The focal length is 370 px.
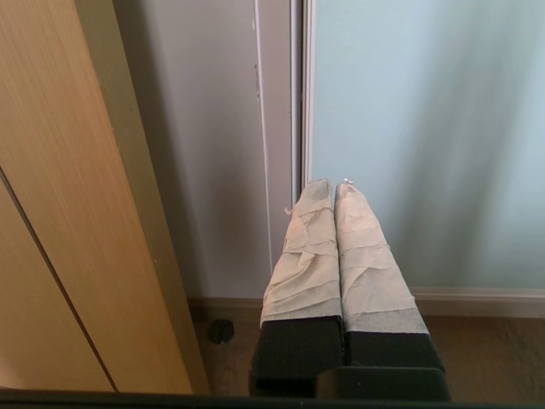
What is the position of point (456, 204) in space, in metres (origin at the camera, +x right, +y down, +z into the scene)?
(0.376, 0.000, 0.733)

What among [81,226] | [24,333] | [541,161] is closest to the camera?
[81,226]

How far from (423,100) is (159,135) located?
0.45 metres

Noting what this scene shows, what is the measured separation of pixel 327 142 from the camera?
678 millimetres

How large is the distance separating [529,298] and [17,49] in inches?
40.90

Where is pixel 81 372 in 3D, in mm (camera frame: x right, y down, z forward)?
(-275, 244, 547)

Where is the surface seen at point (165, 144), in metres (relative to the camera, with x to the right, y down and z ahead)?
(-0.179, -0.101, 0.638)

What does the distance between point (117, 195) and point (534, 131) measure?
2.248 feet

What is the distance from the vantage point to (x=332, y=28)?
567mm

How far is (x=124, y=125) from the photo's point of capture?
28.5 centimetres

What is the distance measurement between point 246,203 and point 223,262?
177 millimetres

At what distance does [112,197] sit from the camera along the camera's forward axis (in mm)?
312

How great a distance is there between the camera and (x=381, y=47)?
576 millimetres

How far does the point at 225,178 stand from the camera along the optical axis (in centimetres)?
67.8

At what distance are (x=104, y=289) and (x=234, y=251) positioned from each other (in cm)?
40.8

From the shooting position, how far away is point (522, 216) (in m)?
0.74

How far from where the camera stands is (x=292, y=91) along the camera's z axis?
573 millimetres

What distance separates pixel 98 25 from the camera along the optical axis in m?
0.25

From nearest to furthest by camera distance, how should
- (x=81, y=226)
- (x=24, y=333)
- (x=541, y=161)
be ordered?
(x=81, y=226) → (x=24, y=333) → (x=541, y=161)

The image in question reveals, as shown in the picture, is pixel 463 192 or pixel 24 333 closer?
pixel 24 333

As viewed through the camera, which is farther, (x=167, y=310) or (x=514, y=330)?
(x=514, y=330)

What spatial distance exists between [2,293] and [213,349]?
1.712 ft
